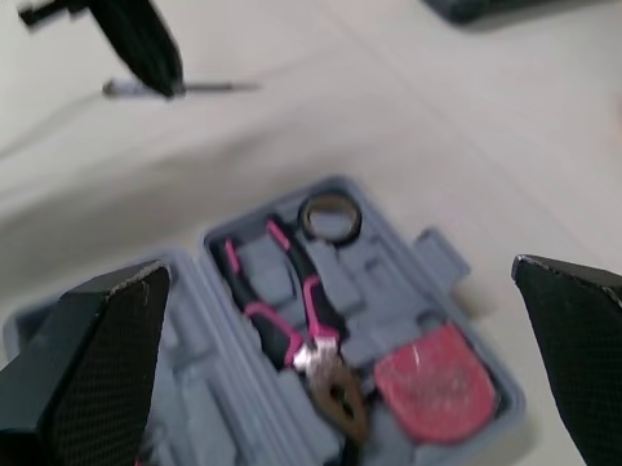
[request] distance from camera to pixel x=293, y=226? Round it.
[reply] roughly 0.35 m
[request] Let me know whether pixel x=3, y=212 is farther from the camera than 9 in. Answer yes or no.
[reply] yes
